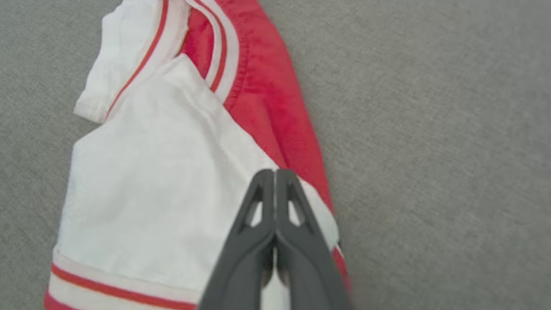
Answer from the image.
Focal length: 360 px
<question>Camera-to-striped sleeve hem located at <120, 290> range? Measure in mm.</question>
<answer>142 millimeters</answer>
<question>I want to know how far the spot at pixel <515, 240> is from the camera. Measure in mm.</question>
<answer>167 millimeters</answer>
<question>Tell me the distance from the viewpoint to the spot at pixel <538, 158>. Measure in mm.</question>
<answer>187 millimeters</answer>
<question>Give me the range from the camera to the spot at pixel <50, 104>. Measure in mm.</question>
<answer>234 millimeters</answer>
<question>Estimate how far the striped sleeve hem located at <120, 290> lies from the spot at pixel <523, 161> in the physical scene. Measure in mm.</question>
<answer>204 millimeters</answer>
